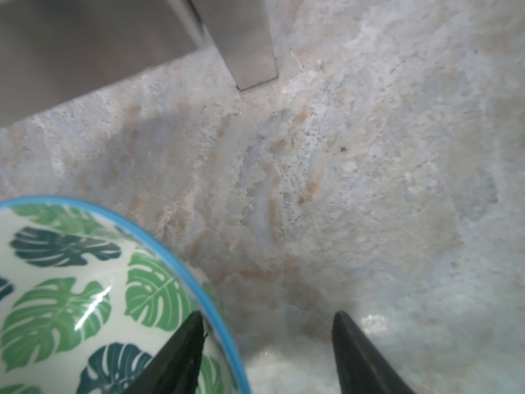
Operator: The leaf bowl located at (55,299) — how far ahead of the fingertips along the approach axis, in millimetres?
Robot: About 6 millimetres along the axis.
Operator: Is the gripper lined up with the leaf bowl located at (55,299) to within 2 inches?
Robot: nope
